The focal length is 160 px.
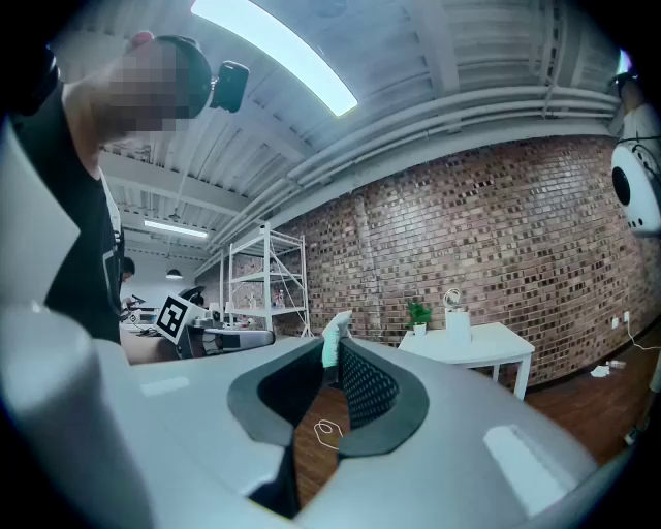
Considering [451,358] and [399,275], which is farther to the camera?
[399,275]

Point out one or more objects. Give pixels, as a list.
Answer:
- tea bag [331,344]

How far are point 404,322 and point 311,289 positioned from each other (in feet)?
3.898

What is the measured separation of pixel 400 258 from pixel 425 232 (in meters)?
0.332

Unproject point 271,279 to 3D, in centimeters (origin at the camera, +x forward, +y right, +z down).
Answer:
(223.1, -92.1, 23.7)

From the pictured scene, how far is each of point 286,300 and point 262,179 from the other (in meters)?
2.010

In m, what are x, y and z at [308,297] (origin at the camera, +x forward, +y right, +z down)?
(2.030, -0.325, 0.445)

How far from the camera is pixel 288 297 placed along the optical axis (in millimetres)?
2261

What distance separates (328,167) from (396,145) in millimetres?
776

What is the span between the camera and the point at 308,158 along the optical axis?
1595 millimetres

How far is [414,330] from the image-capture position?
3.647ft

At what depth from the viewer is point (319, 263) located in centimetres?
197.8

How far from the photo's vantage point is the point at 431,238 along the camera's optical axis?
49.36 inches

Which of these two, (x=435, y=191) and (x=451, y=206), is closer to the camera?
(x=451, y=206)

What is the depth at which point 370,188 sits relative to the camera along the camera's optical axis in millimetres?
1674

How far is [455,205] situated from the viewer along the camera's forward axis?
3.723ft

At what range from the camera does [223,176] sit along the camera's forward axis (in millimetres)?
2026

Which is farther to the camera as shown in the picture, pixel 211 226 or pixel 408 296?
pixel 211 226
